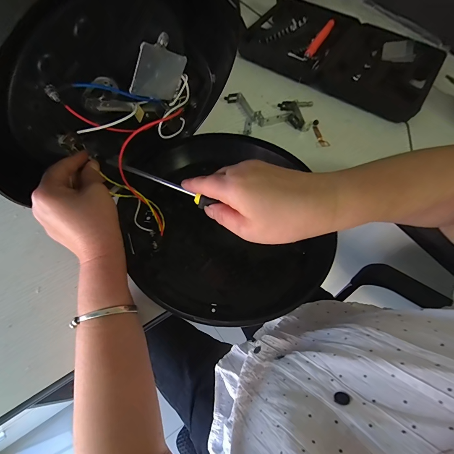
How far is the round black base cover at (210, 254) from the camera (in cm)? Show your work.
Opposite edges: (122, 235), (337, 236)
Real size ~ 26.2 cm
Size in pixels = sqrt((337 - 122)**2 + (236 - 235)**2) = 215 px
Focal length ~ 260 px
Depth = focal length * real size / size in pixels = 260 * 26.2 / 215 = 31.7 cm
